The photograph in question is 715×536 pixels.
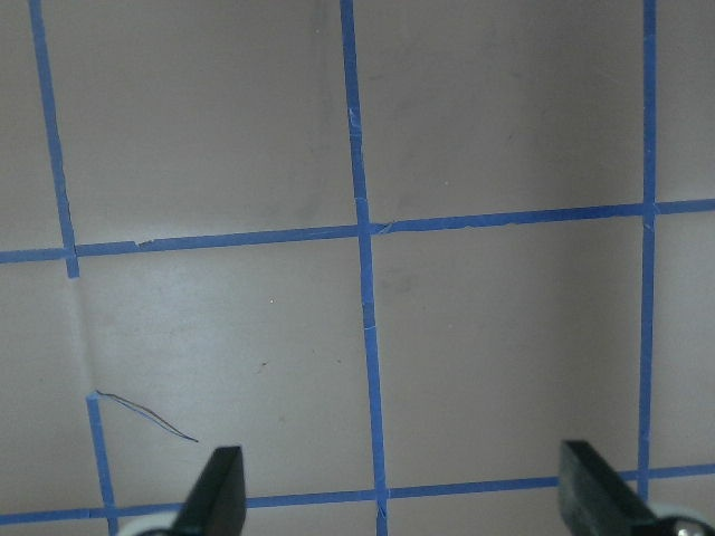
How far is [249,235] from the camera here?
0.43m

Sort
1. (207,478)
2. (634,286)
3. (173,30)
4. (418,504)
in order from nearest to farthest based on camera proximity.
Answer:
(207,478) → (173,30) → (634,286) → (418,504)

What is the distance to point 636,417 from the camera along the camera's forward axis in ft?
1.52

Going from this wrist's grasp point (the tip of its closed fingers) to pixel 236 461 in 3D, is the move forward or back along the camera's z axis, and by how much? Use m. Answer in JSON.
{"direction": "back", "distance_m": 0.023}

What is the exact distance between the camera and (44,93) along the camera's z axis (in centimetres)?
41.4

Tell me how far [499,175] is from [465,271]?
0.08m

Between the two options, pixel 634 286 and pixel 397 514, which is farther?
pixel 397 514

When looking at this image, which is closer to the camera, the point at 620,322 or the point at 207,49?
the point at 207,49

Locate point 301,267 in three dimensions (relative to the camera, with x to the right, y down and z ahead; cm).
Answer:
(-5.0, -0.1, 43.8)

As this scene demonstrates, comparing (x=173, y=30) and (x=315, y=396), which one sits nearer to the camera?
(x=173, y=30)

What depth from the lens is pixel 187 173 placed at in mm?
425

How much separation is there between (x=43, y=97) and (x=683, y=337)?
0.57 meters

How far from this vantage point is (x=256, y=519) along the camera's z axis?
0.47 metres

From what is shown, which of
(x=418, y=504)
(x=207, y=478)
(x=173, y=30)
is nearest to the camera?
(x=207, y=478)

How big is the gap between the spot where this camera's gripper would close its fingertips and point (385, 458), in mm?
327

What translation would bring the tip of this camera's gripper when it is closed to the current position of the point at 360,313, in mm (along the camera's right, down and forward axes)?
(-11, -19, 285)

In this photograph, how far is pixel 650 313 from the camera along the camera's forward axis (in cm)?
44.8

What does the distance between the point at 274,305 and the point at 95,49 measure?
24.8 cm

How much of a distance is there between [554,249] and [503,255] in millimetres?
43

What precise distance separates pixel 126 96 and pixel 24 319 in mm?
210

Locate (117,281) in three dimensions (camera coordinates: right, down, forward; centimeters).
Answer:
(-20.4, 1.2, 43.9)

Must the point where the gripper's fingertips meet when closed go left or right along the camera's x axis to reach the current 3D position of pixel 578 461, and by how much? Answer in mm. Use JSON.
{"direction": "right", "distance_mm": 44}

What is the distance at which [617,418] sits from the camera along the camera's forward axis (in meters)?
0.46

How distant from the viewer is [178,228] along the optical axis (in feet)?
1.42

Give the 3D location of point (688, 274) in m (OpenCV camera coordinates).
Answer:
(0.281, 0.005, 0.443)

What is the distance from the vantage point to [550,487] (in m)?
0.47

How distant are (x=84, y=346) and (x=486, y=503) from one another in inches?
15.10
